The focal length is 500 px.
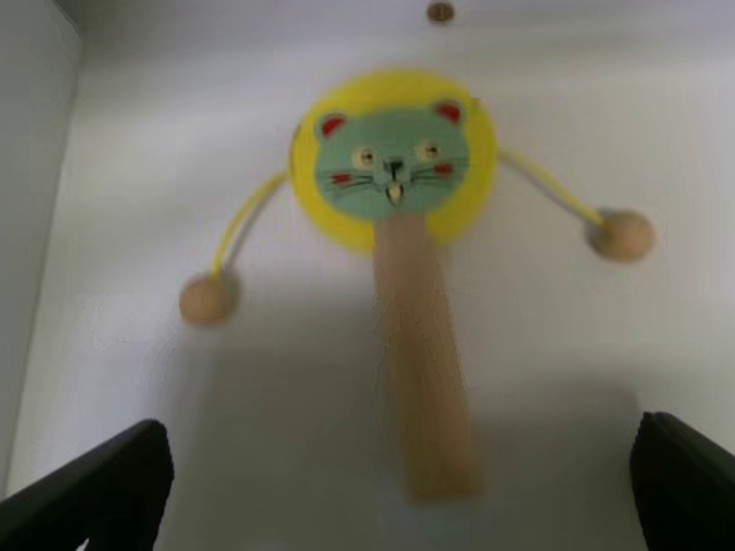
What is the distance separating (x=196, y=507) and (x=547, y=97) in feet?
0.450

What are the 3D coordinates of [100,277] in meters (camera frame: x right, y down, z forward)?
(-0.071, 0.001, 0.133)

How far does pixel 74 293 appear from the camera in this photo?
0.433ft

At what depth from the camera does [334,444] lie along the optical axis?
11.4 cm

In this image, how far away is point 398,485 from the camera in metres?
0.111

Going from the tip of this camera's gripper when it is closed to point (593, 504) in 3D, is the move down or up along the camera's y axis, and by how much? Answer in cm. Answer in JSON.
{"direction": "down", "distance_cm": 1.7}

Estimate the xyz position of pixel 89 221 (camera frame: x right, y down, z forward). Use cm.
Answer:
(-7.7, -1.5, 13.8)

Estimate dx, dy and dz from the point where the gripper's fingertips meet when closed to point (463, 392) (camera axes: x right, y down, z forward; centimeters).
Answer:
(2.1, -0.5, 1.2)

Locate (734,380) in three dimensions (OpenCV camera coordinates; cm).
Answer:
(8.3, 2.4, 11.2)

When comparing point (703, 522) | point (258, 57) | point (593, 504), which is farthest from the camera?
point (258, 57)

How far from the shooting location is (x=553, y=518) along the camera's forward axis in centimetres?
10.6

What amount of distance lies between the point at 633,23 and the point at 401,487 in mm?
141

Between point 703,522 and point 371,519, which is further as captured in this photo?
point 371,519

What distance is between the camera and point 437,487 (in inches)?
4.09

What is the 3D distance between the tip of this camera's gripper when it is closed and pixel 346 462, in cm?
1.9

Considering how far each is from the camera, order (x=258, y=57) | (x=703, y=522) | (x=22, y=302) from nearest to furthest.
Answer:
1. (x=703, y=522)
2. (x=22, y=302)
3. (x=258, y=57)

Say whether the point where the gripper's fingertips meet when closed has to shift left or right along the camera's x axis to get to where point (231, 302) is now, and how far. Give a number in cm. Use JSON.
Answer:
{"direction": "left", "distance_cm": 3.5}

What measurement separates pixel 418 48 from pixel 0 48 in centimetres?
11.3

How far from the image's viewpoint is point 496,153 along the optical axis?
13.3 centimetres

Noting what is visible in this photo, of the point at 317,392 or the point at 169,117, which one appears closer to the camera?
the point at 317,392

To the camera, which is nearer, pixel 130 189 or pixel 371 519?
pixel 371 519

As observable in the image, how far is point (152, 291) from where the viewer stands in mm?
130

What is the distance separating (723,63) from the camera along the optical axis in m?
0.137

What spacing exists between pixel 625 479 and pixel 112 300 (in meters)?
0.122

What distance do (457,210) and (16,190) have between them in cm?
11.5

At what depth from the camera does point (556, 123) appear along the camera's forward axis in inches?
5.32

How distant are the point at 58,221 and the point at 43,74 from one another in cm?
4.6
